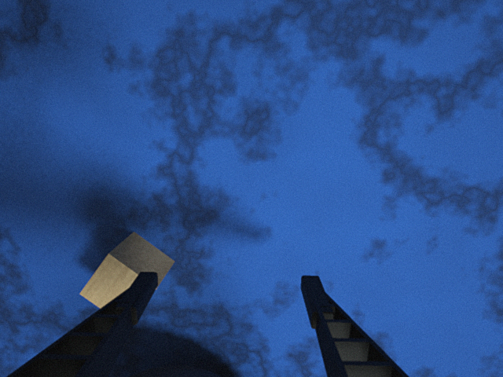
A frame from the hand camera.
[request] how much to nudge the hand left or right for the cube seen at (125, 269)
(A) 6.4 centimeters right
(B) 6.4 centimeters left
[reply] B
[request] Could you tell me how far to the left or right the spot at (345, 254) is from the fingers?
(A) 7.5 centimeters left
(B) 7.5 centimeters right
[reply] B
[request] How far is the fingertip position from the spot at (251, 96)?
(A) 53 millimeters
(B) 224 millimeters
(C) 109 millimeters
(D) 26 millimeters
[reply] C
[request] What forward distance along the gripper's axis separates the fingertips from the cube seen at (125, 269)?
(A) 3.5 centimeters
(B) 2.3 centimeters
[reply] B
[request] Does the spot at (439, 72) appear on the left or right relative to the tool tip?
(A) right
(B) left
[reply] A
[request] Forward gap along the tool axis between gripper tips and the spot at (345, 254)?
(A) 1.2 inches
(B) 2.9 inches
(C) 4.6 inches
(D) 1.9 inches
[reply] D
